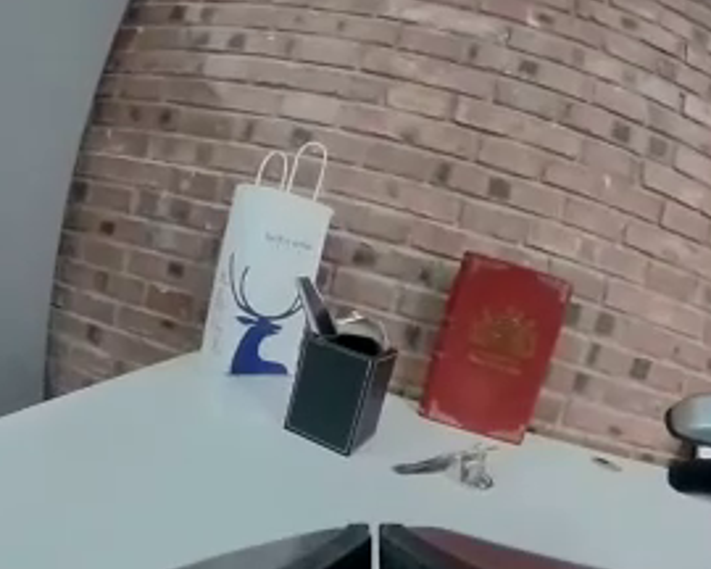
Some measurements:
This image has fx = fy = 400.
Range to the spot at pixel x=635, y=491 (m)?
0.474
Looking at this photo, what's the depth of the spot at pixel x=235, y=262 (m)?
0.568
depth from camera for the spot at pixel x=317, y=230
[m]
0.613
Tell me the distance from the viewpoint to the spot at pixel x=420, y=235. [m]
0.685
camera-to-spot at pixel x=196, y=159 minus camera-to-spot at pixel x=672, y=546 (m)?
0.404
